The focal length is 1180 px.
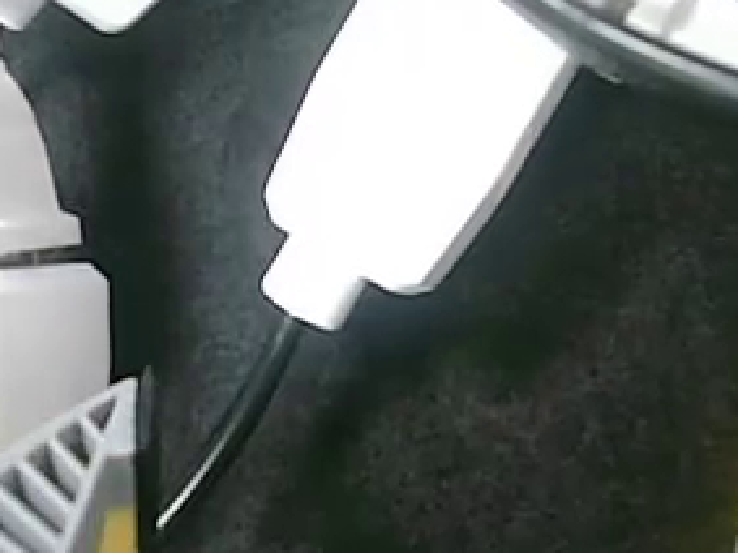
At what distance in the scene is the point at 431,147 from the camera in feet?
0.386

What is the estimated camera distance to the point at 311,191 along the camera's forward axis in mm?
121

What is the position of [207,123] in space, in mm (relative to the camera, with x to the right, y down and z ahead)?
(-20, -19, 149)

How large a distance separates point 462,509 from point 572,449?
14 millimetres

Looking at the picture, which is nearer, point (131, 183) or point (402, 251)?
point (402, 251)

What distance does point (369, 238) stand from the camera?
120 mm

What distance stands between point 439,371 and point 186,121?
0.045 meters

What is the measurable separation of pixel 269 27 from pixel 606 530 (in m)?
0.071

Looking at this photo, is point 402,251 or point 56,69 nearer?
point 402,251

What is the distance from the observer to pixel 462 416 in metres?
0.139

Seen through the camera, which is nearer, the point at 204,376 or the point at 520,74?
the point at 520,74

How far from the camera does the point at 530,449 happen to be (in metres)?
0.137

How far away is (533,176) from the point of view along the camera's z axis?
14.1cm

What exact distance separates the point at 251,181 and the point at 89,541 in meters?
0.057

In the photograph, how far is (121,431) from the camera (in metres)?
0.113

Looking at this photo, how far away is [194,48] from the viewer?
0.150 m

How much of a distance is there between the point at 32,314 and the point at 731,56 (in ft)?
0.248

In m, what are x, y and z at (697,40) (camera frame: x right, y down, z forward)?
(0.031, -0.023, 0.119)

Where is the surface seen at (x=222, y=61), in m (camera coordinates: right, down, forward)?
(-0.018, -0.027, 0.149)

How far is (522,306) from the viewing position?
0.457 ft

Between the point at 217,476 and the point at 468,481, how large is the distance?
0.095 feet
